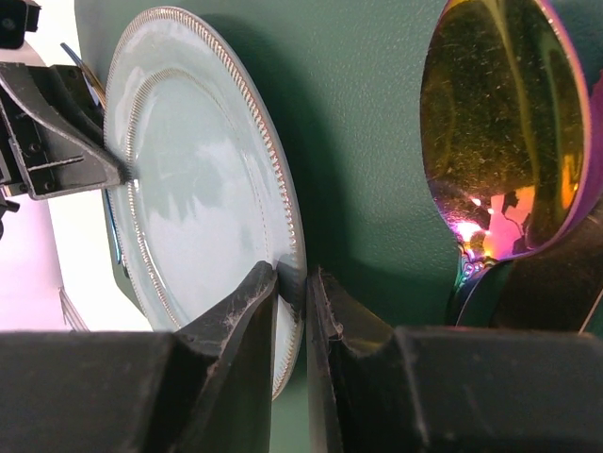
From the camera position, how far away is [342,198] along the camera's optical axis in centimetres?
14.4

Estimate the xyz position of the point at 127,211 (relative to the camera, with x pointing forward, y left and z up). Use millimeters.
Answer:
(302, 141, 10)

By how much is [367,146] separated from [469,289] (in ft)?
0.19

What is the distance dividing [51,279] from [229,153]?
30.24 inches

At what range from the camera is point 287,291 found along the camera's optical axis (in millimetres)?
141

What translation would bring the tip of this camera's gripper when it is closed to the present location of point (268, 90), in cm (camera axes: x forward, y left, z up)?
(1.5, 1.1, 7.8)

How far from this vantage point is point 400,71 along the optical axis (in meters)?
0.12

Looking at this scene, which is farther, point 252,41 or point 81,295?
point 81,295

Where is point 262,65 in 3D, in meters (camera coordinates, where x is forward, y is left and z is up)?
(0.164, 0.016, 0.070)

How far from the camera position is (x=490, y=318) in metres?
0.11

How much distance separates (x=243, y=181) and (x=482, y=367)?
0.15m

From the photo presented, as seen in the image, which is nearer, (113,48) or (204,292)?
(204,292)

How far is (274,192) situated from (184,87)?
3.89 inches

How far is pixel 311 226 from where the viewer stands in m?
0.16

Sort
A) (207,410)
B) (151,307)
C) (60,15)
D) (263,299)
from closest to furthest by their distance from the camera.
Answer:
(207,410)
(263,299)
(151,307)
(60,15)

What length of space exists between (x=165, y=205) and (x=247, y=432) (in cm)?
21.0

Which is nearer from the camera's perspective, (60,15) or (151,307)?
(151,307)

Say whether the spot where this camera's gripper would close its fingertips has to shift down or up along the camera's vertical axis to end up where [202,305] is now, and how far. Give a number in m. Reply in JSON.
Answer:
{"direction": "down", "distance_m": 0.034}

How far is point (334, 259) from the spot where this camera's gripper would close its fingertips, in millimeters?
18

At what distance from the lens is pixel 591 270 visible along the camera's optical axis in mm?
87

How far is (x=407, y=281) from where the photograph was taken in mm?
129

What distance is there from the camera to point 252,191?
0.543ft

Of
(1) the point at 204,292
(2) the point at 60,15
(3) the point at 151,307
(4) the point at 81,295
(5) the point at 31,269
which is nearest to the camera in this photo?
(1) the point at 204,292

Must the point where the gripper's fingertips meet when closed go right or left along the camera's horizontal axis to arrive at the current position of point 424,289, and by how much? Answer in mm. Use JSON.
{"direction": "right", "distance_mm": 45}

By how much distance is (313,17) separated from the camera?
13.8cm

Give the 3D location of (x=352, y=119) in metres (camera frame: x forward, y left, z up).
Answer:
(0.133, -0.019, 0.037)

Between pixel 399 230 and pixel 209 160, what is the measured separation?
113 mm
